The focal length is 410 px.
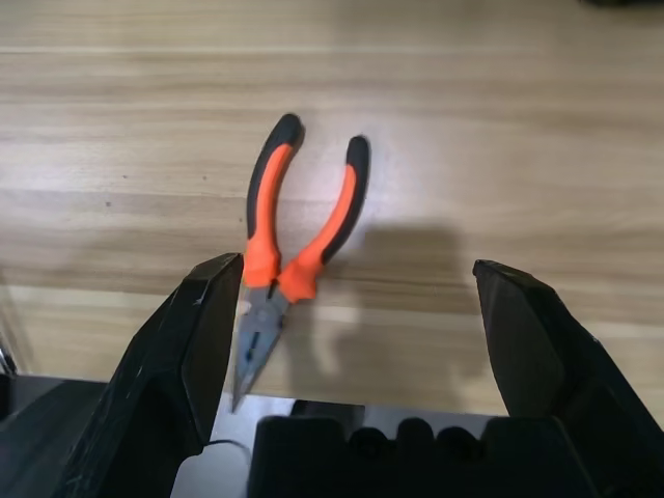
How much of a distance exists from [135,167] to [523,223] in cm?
21.9

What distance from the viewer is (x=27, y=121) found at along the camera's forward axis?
0.245 metres

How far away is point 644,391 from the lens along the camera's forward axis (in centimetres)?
21.1

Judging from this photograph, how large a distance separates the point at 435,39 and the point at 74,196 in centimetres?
22.4

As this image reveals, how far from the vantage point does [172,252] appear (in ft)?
0.785

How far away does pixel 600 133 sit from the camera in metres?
0.209

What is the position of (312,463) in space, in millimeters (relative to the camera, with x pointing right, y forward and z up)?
(-2, 57, -30)

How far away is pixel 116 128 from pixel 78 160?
31 mm

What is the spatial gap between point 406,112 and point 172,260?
156 millimetres

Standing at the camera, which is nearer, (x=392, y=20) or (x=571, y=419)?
(x=571, y=419)

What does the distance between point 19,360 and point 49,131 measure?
5.56 inches

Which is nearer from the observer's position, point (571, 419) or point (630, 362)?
point (571, 419)

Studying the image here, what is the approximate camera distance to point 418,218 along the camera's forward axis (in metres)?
0.223

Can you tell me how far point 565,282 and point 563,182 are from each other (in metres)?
0.053

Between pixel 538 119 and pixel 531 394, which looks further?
pixel 538 119

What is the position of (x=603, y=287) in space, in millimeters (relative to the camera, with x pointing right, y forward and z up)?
(146, 213, -20)

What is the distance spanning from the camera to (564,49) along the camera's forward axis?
8.19 inches

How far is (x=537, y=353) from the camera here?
0.295 feet

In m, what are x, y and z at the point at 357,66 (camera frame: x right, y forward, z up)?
(0.018, 0.221, 0.099)

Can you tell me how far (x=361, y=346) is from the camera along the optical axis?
0.230m

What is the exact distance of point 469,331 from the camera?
22.3 cm
